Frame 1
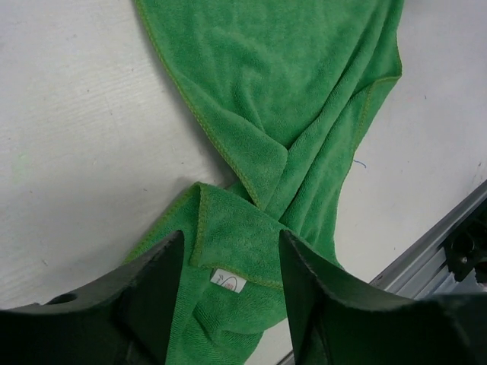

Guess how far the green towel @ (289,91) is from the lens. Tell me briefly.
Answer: The camera depth at the green towel @ (289,91) is 25.0 centimetres.
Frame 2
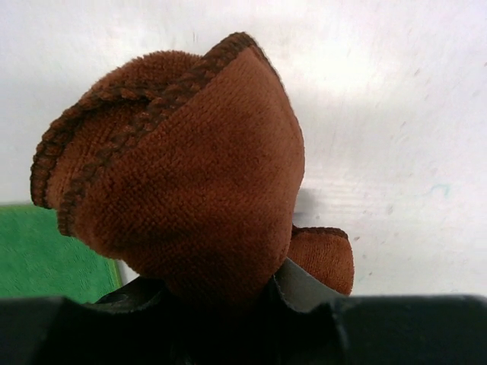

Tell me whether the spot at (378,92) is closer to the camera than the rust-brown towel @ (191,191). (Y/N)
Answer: N
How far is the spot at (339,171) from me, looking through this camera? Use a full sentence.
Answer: The distance from the camera to the spot at (339,171) is 18.7 centimetres.
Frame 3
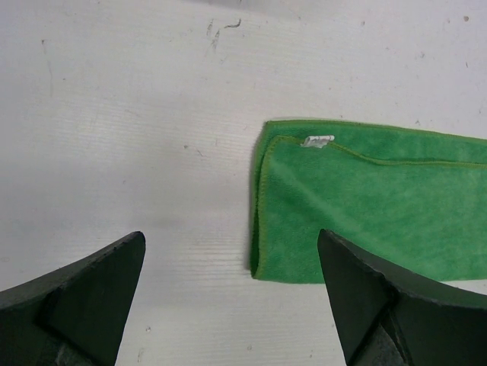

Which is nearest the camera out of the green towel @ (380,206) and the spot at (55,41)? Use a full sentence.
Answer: Comparing how far the green towel @ (380,206) and the spot at (55,41) are from the camera, the nearer is the spot at (55,41).
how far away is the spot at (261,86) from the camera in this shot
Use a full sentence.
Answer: The spot at (261,86) has a depth from the camera of 25.6 centimetres.
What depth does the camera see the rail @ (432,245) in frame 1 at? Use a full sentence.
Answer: The range from the camera to the rail @ (432,245) in frame 1 is 39.0 centimetres.
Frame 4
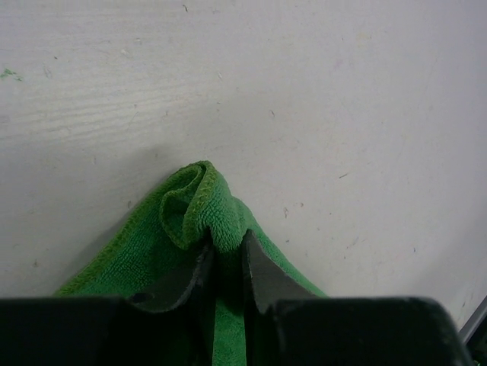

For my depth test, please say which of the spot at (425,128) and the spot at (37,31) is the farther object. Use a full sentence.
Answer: As for the spot at (425,128) and the spot at (37,31), the farther away is the spot at (425,128).
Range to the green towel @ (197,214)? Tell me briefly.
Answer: The green towel @ (197,214) is at a depth of 12.8 centimetres.
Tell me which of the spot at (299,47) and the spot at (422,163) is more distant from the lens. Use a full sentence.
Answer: Of the spot at (299,47) and the spot at (422,163), the camera is farther from the spot at (422,163).
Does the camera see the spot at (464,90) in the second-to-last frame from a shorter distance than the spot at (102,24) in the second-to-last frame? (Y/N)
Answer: N
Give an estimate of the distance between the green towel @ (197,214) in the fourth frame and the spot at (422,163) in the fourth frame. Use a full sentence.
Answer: The green towel @ (197,214) in the fourth frame and the spot at (422,163) in the fourth frame sit about 26.6 centimetres from each other.
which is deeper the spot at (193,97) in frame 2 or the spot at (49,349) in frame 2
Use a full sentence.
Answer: Between the spot at (193,97) in frame 2 and the spot at (49,349) in frame 2, the greater distance from the camera belongs to the spot at (193,97) in frame 2.
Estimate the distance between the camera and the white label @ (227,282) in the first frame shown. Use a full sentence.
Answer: The white label @ (227,282) in the first frame shown has a depth from the camera of 23.6 centimetres.
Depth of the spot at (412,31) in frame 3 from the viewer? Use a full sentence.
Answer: The estimated depth of the spot at (412,31) in frame 3 from the camera is 29.3 centimetres.
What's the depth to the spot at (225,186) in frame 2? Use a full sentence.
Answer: The spot at (225,186) in frame 2 is at a depth of 7.8 centimetres.
